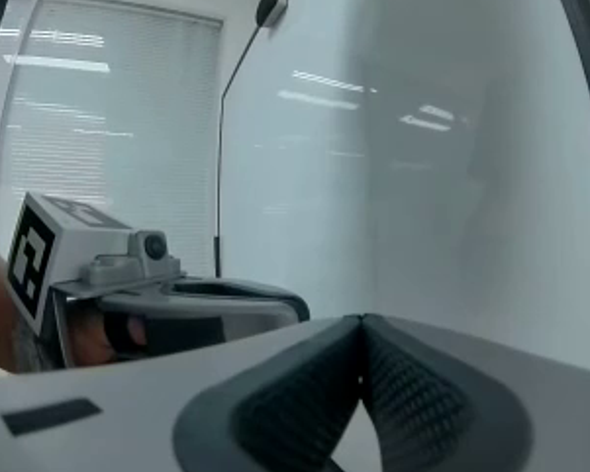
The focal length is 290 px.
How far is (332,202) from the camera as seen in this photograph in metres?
0.360

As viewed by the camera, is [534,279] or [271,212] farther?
[271,212]

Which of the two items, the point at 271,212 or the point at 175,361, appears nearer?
the point at 175,361

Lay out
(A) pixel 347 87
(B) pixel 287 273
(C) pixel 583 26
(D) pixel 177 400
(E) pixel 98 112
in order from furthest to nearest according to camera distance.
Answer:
(E) pixel 98 112, (B) pixel 287 273, (A) pixel 347 87, (C) pixel 583 26, (D) pixel 177 400

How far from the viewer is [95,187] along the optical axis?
133.3cm

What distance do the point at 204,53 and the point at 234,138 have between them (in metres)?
0.929

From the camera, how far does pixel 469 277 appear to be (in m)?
0.188

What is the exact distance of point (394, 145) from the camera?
24.7cm

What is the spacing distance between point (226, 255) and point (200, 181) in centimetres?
62.8

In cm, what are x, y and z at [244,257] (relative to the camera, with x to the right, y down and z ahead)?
(-13.3, 5.8, 80.1)

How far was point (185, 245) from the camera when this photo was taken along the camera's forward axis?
4.953ft

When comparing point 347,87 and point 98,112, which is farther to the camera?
point 98,112

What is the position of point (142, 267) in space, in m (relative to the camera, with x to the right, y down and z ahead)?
(-0.095, 0.022, 0.185)

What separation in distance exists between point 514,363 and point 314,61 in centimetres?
43.1

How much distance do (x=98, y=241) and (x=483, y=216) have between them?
24.5 centimetres

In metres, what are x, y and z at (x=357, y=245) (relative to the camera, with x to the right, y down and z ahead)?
(0.066, 0.012, 0.314)

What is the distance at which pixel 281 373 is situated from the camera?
0.250 ft

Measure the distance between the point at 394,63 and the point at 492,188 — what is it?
0.511 ft

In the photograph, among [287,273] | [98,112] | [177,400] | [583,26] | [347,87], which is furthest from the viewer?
[98,112]

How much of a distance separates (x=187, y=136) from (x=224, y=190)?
0.618 m

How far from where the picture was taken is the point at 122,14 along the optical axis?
1255 millimetres

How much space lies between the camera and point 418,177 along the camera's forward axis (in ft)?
0.736

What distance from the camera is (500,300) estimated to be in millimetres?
166
